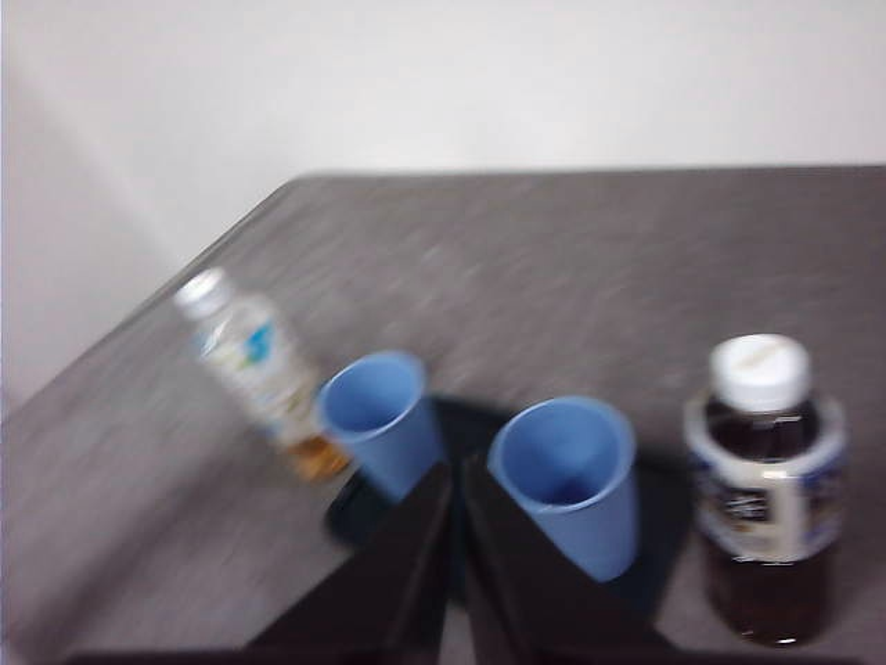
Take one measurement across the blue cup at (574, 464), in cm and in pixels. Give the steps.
Actual size ≈ 10.1 cm
Edge pixels: (525, 410), (637, 533)
Size in pixels = √((637 − 525)² + (533 − 410)²) = 166 px
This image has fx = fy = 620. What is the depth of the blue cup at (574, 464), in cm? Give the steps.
Depth = focal length × actual size ÷ size in pixels = 620 × 10.1 ÷ 166 = 37.7 cm
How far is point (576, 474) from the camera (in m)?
0.411
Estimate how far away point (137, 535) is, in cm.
55.5
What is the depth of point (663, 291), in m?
0.573
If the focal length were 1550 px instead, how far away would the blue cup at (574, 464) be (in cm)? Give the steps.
Depth = focal length × actual size ÷ size in pixels = 1550 × 10.1 ÷ 166 = 94.3 cm
